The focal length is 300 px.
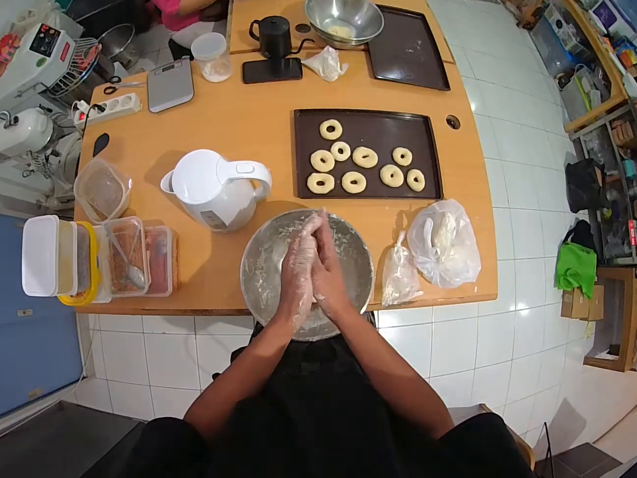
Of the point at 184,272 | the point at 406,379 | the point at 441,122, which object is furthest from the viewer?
the point at 441,122

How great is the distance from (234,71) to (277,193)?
38.6cm

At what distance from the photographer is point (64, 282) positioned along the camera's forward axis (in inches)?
16.16

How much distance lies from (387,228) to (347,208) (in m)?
0.108

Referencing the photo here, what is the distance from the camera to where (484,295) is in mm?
710

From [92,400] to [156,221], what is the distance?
1.403 metres

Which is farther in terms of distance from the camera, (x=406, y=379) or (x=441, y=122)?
(x=441, y=122)

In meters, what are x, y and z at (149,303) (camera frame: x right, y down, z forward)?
(-0.411, 0.155, 0.646)

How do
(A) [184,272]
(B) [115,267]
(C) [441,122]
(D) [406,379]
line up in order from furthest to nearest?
(C) [441,122] → (A) [184,272] → (B) [115,267] → (D) [406,379]

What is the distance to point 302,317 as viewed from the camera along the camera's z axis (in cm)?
42.0

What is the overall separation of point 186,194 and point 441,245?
55.0 centimetres

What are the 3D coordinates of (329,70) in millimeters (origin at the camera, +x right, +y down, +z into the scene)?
(44, -450, 718)

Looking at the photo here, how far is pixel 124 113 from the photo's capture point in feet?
2.232

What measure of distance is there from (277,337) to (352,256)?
30.0 cm

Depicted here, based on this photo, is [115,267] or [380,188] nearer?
[115,267]

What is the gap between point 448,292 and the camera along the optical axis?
71.7cm

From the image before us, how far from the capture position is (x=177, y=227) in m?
0.683

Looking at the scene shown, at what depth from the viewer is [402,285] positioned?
2.228ft

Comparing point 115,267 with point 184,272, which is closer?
point 115,267

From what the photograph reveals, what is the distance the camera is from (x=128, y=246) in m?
0.570

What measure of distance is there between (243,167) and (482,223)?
2.037 feet

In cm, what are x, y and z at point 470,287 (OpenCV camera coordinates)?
(40.8, 11.7, 72.2)

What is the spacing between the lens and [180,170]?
19.42 inches
